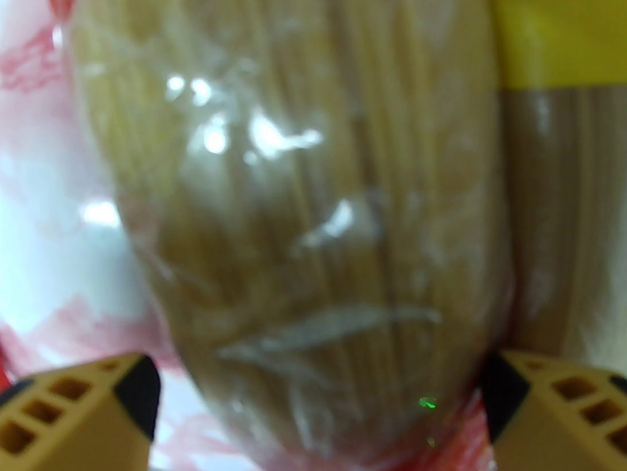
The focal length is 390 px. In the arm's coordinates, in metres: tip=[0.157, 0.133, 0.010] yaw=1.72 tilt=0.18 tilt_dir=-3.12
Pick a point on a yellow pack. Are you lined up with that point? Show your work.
Yellow pack: at (585, 6)
Where the gripper would land: (329, 387)
Gap right in the picture ≈ 0.047 m
Gap up in the picture ≈ 0.092 m
Picture right, in the arm's axes = (cos(yaw), sin(yaw)) = (cos(1.72), sin(1.72)) = (-0.149, 0.989)
Picture up, in the arm's axes = (-sin(yaw), cos(yaw)) = (-0.989, -0.149)
Move = gap right × picture right + gap up × picture up = 0.047 × (-0.149, 0.989) + 0.092 × (-0.989, -0.149) = (-0.098, 0.033) m
Target = tip + move = (0.157, 0.133) + (-0.098, 0.033) = (0.059, 0.166) m
Length of the move = √((-0.098)² + 0.033²) = 0.103 m
Lined up (within 0.02 m)? 0.103 ≥ 0.02, so no
